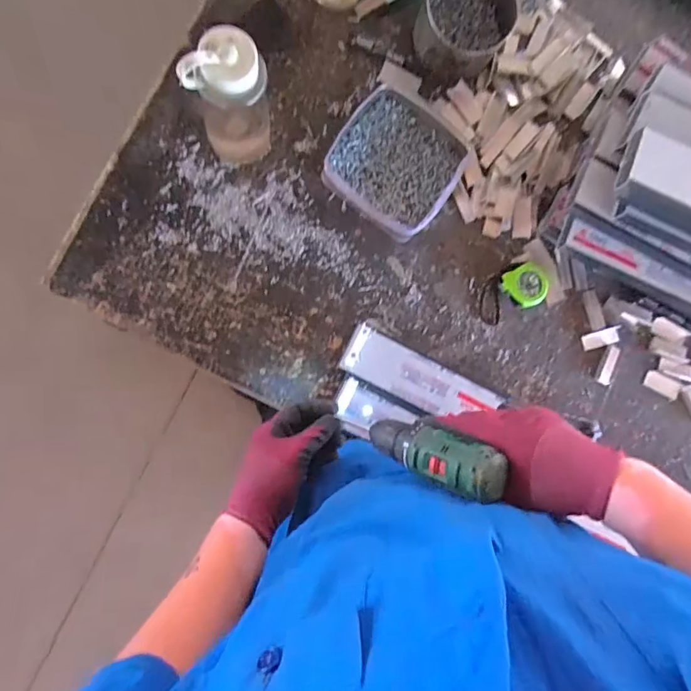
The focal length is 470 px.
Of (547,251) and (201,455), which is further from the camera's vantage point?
(201,455)

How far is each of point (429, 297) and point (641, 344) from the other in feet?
1.240

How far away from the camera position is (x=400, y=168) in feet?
2.472

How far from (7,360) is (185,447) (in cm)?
50.1

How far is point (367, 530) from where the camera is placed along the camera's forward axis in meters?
0.382

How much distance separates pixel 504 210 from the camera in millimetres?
771

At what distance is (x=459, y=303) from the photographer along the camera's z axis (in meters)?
0.763

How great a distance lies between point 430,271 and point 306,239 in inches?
8.06

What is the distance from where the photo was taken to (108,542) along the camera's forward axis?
1177mm

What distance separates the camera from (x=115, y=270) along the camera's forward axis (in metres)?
0.708

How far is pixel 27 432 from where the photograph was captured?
0.978 meters

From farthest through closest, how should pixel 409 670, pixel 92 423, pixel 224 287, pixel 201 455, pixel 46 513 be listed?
1. pixel 201 455
2. pixel 92 423
3. pixel 46 513
4. pixel 224 287
5. pixel 409 670

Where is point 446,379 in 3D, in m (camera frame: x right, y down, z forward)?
(0.155, 0.052, 0.721)

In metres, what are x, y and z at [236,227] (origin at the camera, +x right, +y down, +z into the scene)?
(-0.169, -0.183, 0.730)

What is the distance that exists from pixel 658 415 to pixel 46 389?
1198 mm

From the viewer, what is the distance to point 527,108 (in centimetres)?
77.8

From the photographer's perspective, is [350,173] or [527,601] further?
[350,173]

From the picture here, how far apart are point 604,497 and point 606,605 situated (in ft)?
0.403

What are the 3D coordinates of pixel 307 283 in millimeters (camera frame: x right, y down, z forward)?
(-59, -96, 736)

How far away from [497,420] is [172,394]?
1.059 meters

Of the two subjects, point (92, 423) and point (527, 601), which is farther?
point (92, 423)

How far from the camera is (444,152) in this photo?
2.491 feet

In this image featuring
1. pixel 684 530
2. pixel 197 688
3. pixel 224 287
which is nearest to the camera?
pixel 197 688
